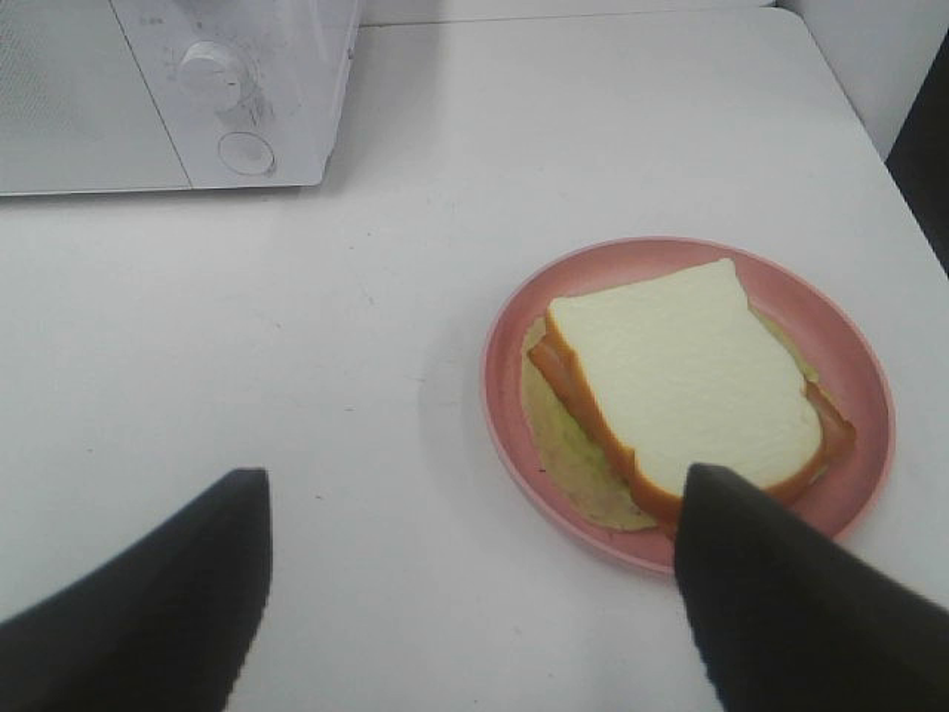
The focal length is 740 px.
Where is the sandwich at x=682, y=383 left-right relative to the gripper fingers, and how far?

right: 105 mm

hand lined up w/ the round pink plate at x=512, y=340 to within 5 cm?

no

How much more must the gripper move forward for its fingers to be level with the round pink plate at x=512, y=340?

roughly 286 mm

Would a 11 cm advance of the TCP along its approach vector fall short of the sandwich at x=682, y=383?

yes

